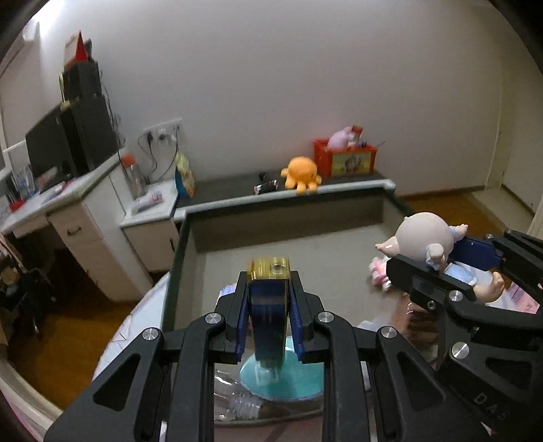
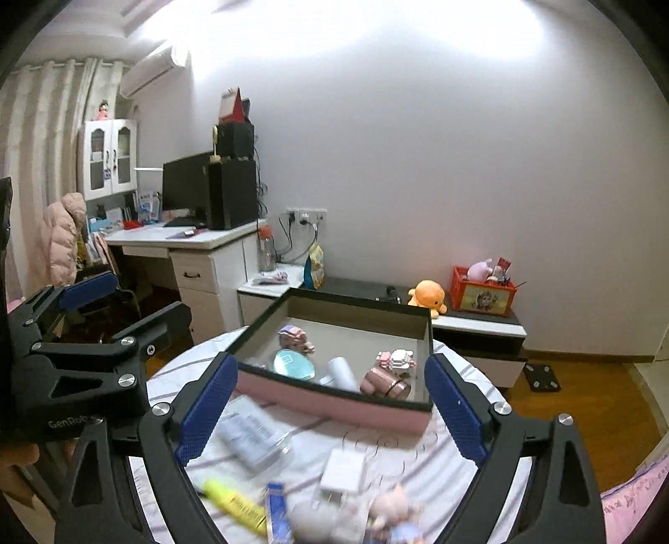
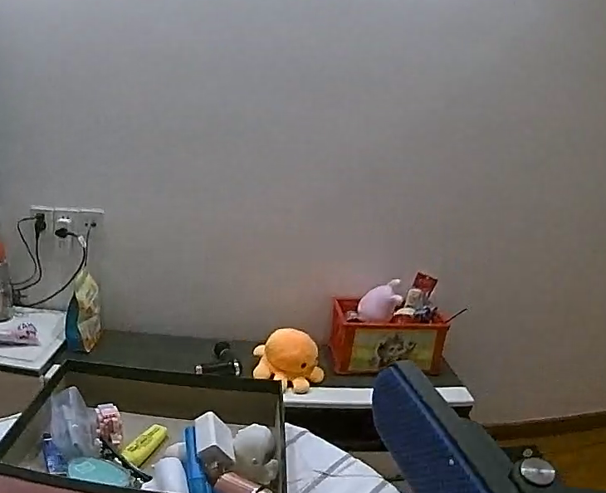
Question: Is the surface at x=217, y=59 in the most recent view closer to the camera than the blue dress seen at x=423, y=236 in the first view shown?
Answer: no

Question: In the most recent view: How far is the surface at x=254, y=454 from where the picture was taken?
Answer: 18.4 inches

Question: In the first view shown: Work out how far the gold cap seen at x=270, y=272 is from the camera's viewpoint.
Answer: 3.5 inches

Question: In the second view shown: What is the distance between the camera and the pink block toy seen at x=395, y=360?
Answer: 14.0 inches

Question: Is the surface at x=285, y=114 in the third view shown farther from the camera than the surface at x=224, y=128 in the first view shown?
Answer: yes

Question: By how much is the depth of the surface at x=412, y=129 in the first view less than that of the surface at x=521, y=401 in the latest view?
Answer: 24.8 inches

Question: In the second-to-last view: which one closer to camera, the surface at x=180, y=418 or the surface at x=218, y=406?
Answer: the surface at x=180, y=418

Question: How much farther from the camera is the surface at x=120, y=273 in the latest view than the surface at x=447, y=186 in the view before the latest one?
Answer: 14.7 inches

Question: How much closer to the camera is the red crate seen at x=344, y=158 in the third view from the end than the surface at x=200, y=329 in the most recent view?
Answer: 22.3 inches

